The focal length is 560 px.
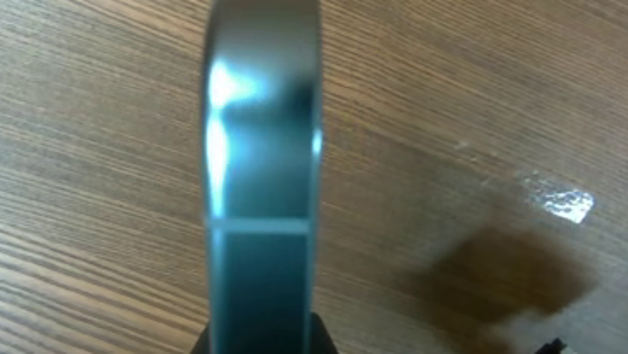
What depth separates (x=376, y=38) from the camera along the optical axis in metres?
0.29

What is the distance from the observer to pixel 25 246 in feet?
0.94

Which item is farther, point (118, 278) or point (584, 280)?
point (584, 280)

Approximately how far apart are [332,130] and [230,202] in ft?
0.82

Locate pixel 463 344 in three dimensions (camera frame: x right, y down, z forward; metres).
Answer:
(0.087, 0.098, 0.342)

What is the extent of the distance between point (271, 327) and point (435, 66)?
0.857ft

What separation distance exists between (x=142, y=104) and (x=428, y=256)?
178 millimetres

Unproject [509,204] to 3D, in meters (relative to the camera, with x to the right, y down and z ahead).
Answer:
(0.109, 0.015, 0.325)

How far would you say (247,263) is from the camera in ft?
0.18

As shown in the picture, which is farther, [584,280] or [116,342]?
[584,280]

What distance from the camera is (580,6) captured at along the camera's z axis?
0.995 feet

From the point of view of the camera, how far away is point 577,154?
324 mm

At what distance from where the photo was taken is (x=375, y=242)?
0.32m

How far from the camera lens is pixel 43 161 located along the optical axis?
27.7 cm

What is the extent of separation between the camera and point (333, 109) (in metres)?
0.29

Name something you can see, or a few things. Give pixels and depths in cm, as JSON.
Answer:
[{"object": "dark knot", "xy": [509, 271], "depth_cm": 33.5}]

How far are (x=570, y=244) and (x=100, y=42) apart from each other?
0.28 metres
